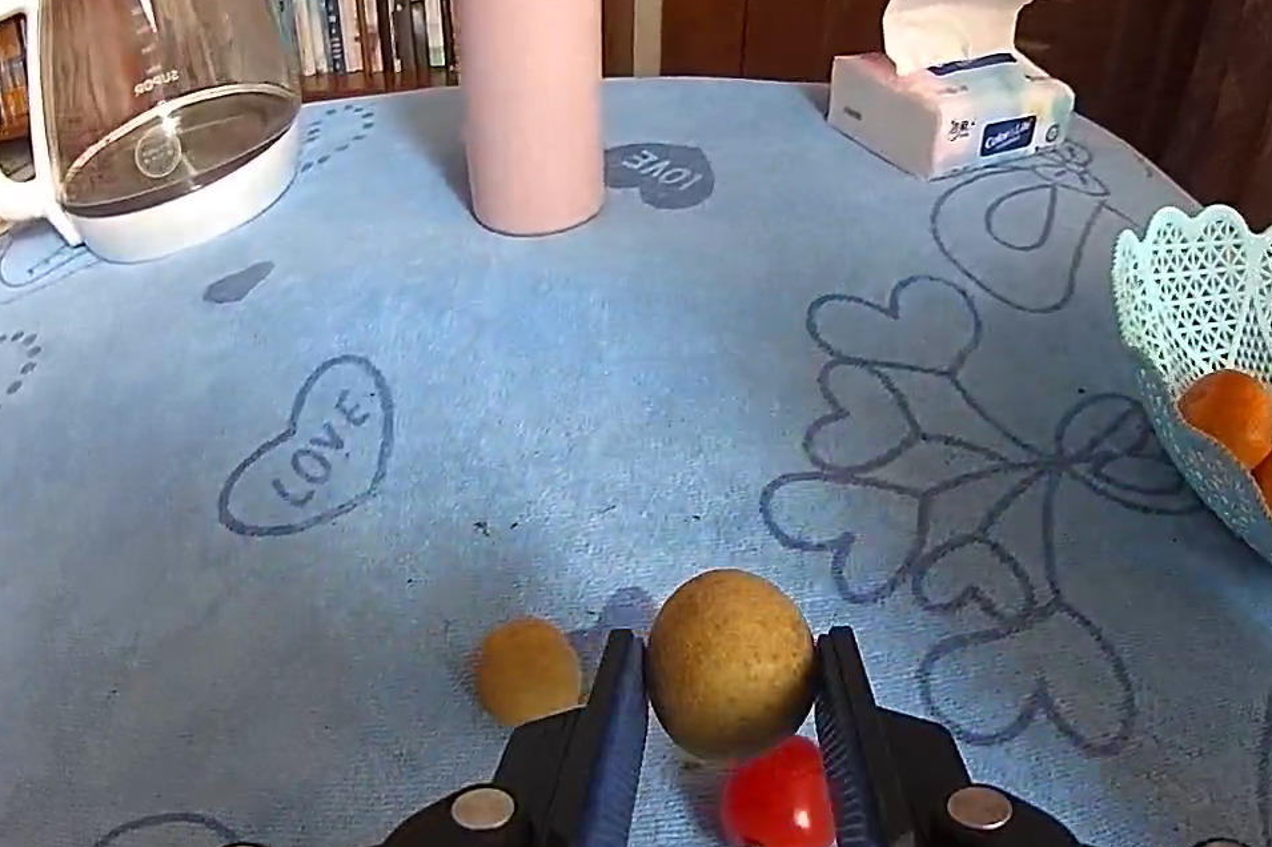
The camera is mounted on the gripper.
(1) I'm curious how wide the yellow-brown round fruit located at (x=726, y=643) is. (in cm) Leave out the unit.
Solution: 2.3
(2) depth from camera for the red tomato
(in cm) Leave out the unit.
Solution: 15.6
